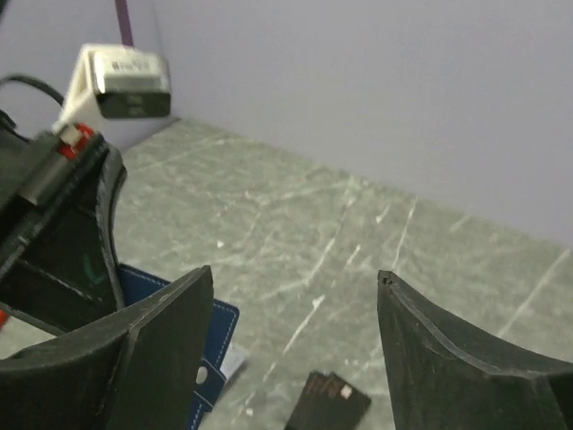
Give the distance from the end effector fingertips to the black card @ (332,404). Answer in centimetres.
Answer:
33.5cm
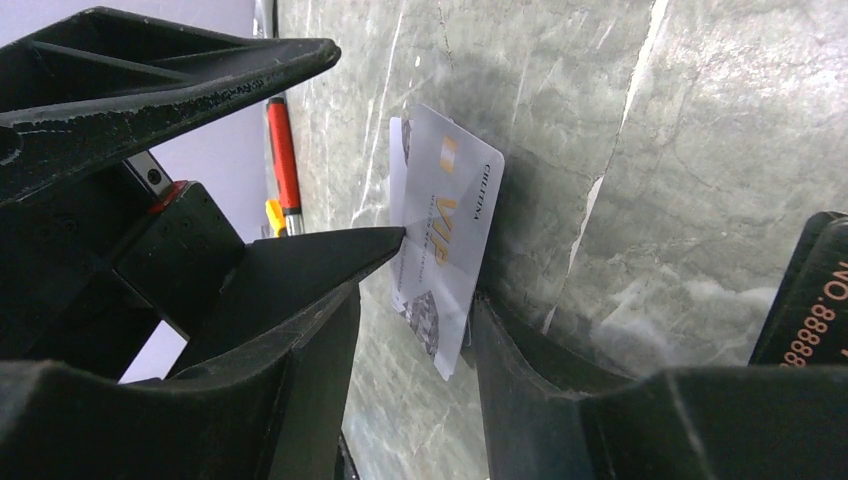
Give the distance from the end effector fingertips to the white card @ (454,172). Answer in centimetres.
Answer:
4.3cm
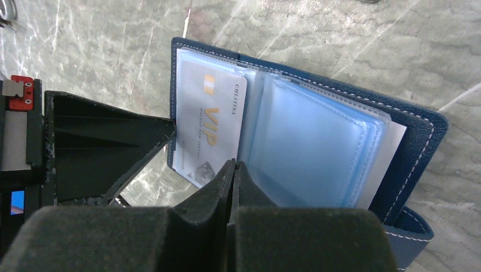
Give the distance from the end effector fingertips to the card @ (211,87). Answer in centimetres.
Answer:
5.0cm
